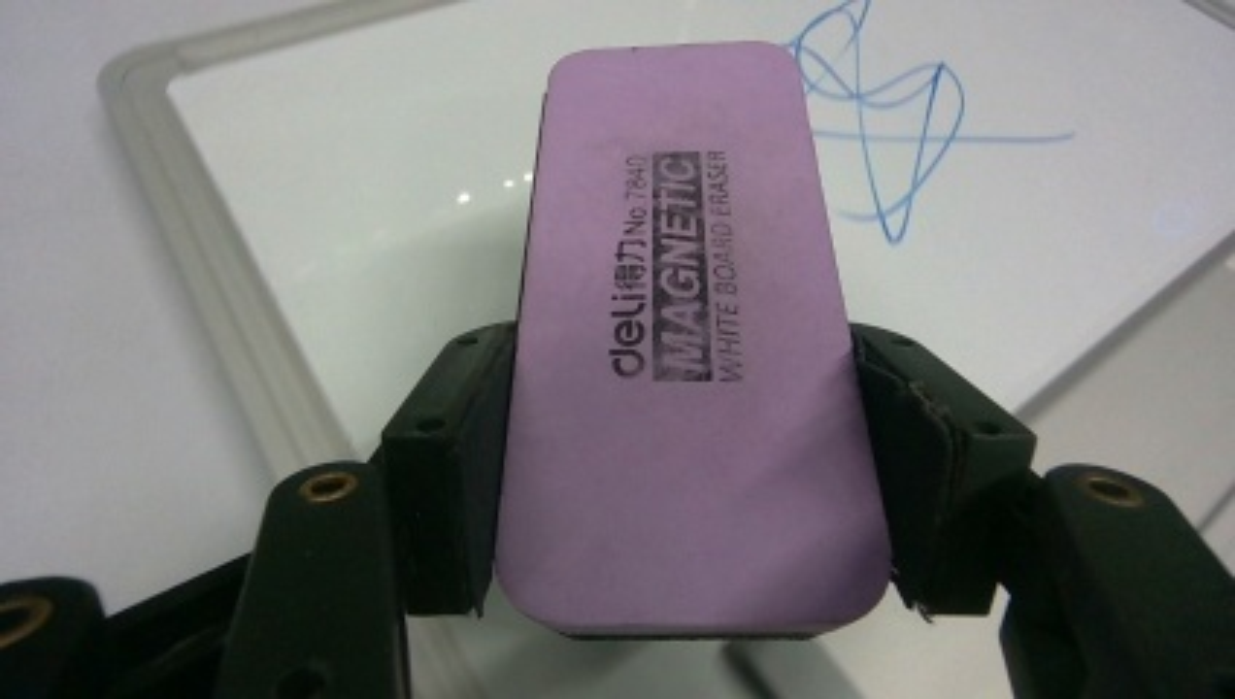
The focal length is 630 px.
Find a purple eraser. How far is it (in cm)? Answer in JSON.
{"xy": [691, 516], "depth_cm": 8.1}
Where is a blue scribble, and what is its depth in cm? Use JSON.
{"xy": [918, 94], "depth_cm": 24.5}
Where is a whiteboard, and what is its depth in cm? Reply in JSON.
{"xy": [1023, 123], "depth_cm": 24.4}
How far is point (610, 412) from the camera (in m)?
0.087
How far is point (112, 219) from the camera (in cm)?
18.2
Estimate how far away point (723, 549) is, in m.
0.079
